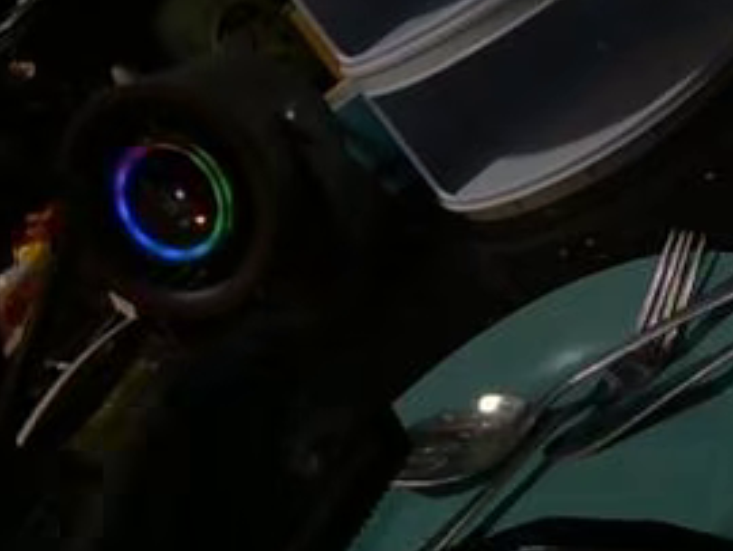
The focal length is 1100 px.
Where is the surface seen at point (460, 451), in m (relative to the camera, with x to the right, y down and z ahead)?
(0.035, 0.064, 0.409)

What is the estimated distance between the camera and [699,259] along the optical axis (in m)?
0.378

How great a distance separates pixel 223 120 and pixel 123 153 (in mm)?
68

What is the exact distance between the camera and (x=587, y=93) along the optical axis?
0.566 meters

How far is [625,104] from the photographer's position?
22.07 inches

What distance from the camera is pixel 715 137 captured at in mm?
513

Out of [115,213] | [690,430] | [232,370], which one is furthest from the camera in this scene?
[115,213]

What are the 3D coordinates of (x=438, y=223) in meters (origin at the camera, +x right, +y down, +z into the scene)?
(0.044, -0.032, 0.665)

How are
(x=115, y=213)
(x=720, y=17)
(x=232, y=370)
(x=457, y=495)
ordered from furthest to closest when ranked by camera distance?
(x=115, y=213) → (x=720, y=17) → (x=457, y=495) → (x=232, y=370)

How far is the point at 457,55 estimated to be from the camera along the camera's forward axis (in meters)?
0.536

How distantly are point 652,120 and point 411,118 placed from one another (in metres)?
0.139

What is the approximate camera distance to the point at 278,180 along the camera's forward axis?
617 millimetres

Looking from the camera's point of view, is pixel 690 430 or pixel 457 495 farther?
pixel 457 495

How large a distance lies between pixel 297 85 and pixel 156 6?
20.3 centimetres

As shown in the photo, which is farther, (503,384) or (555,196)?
(555,196)

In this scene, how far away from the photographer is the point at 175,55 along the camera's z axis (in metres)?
0.804

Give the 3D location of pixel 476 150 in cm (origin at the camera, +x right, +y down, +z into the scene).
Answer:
(6.2, -7.1, 60.9)

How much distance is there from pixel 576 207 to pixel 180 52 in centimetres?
36.8

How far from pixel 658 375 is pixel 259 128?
319 mm

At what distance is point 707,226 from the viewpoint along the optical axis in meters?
0.453

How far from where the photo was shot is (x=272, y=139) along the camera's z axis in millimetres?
618

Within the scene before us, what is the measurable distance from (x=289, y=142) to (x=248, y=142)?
2.5cm

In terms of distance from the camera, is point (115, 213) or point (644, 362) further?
point (115, 213)
